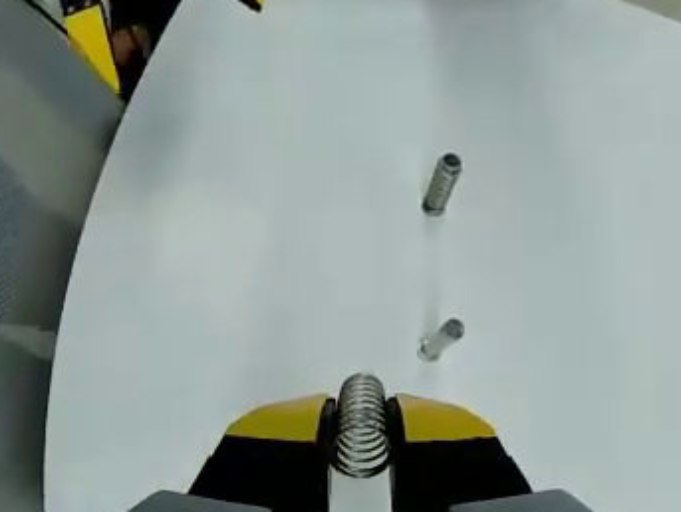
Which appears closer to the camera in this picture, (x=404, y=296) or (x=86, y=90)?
(x=404, y=296)

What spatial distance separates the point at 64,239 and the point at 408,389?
0.302 meters

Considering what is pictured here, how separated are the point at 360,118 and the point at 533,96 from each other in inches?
6.63

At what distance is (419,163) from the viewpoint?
30.8 centimetres

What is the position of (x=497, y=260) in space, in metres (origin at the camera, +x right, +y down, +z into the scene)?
(0.109, 0.005, 0.280)

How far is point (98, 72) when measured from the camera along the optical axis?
0.165 m

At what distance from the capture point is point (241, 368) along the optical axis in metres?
0.250

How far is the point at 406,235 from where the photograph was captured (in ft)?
0.939

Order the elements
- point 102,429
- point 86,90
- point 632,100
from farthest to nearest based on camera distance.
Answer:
point 632,100 > point 86,90 > point 102,429

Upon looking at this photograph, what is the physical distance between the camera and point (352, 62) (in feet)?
1.143

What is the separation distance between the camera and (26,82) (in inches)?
9.66

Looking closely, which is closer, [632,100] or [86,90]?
[86,90]

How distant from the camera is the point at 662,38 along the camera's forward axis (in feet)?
1.340

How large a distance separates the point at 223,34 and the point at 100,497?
1.350 ft

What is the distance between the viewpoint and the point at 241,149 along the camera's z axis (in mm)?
311

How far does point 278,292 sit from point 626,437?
0.268 metres

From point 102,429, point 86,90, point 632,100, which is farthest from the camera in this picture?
point 632,100

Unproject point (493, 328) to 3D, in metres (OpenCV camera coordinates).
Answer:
(0.100, 0.049, 0.262)

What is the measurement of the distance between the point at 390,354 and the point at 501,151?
185mm

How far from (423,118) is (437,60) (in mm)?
77

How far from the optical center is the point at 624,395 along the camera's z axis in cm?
24.1

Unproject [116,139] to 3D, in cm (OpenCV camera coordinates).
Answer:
(-19.4, -9.5, 31.5)

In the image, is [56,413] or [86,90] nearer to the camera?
[56,413]
